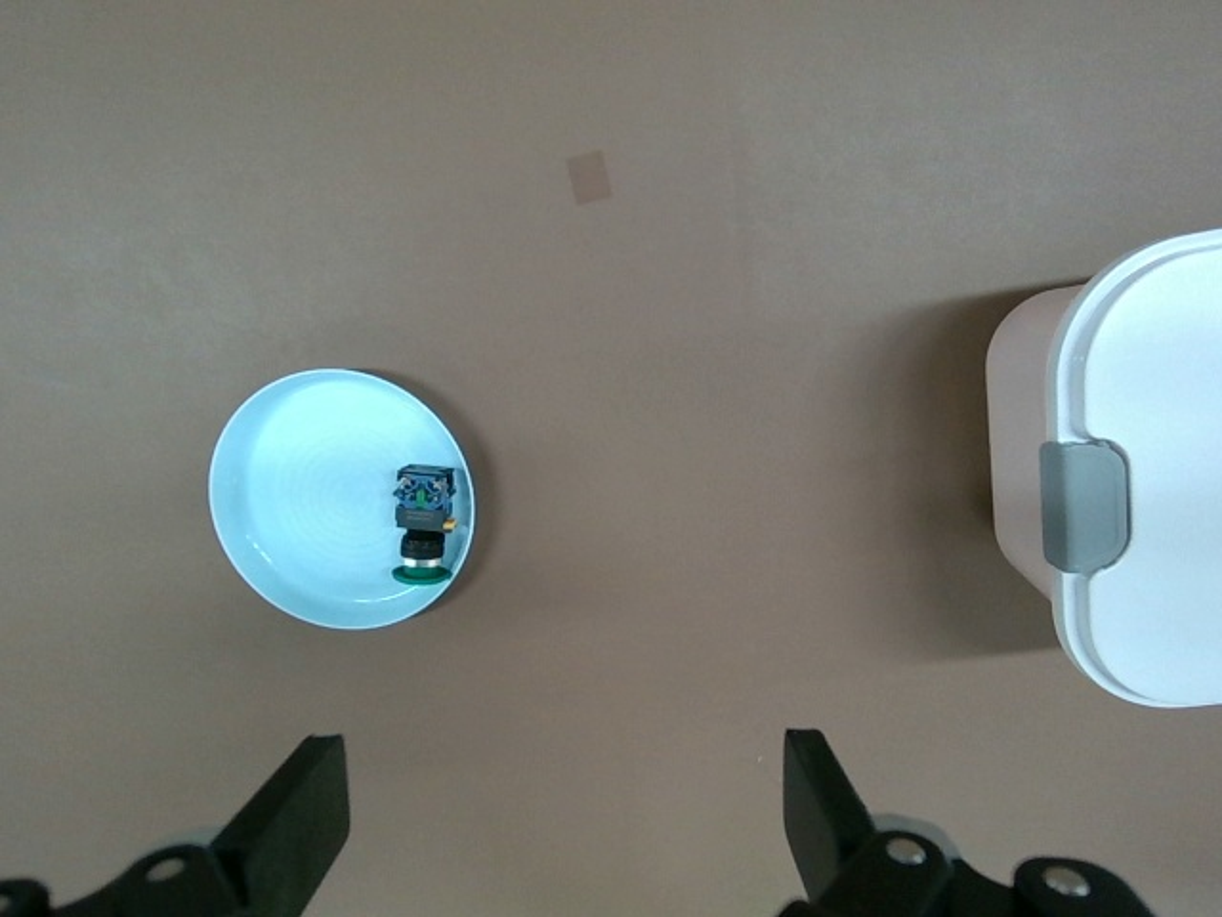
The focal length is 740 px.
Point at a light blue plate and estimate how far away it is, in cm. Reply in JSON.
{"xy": [308, 457], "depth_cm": 52.1}
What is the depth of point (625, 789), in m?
0.567
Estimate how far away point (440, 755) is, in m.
0.567
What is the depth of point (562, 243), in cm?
48.7
